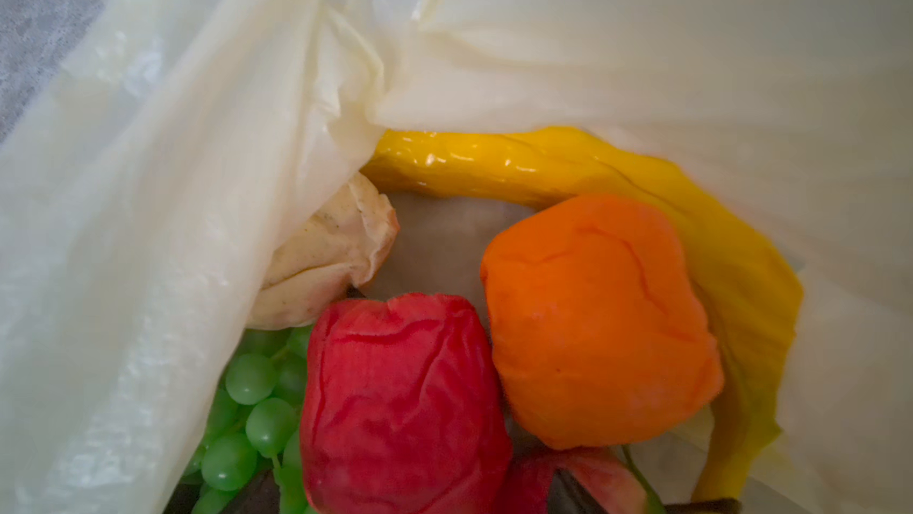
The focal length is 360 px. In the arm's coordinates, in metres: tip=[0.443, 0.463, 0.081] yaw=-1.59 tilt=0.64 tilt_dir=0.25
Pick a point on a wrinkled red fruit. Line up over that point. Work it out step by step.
Wrinkled red fruit: pixel (407, 450)
Spot straight below the gripper: (413, 485)
Error right in the image ≈ 0.000 m
Error up in the image ≈ 0.009 m
Image right, in the arm's axes = (cos(yaw), sin(yaw)) = (cos(-1.59), sin(-1.59)) = (-0.019, -1.000)
Image up, in the arm's axes = (-sin(yaw), cos(yaw)) = (1.000, -0.019)
Move = error right · image right + error up · image up = 0.000 · (-0.019, -1.000) + 0.009 · (1.000, -0.019) = (0.009, 0.000) m
Goal = tip + move = (0.443, 0.463) + (0.009, 0.000) = (0.452, 0.463) m
Distance to move = √(0.009² + 0.000²) = 0.009 m
Lined up before the move (within 0.02 m)? 0.009 < 0.02, so yes
